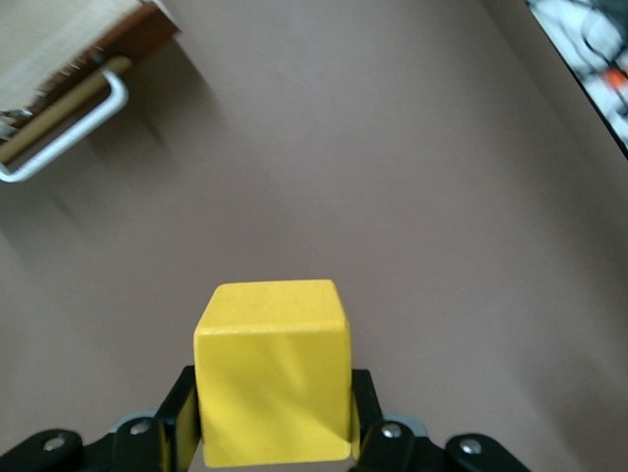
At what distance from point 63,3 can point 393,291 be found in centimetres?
51.0

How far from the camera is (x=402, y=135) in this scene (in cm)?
56.8

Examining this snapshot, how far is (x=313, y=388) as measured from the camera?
14.3 cm

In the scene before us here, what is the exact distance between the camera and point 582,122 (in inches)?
21.81

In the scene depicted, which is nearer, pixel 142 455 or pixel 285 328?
pixel 142 455

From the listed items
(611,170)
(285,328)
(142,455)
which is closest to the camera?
(142,455)

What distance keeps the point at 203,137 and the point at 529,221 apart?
445mm

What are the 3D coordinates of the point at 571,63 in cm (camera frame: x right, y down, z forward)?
(29.2, -19.6, 49.3)

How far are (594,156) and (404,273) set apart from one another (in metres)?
0.285

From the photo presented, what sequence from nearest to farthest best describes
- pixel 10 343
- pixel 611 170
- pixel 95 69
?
pixel 95 69 < pixel 611 170 < pixel 10 343

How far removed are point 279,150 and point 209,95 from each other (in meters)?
0.118

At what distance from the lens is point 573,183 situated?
0.562 metres

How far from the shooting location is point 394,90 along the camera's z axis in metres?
0.563

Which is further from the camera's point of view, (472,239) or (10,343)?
(10,343)

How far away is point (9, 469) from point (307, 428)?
83 mm

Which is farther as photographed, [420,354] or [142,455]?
[420,354]

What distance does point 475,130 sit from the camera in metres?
0.562

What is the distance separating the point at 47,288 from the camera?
61.2cm

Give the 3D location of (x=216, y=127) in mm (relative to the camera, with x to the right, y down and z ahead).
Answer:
(-130, -144, 579)

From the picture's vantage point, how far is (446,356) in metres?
0.591

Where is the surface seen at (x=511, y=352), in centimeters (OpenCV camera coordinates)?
(26.6, 15.6, 58.6)

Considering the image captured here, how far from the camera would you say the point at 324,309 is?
0.504 ft

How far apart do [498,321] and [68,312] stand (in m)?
0.598
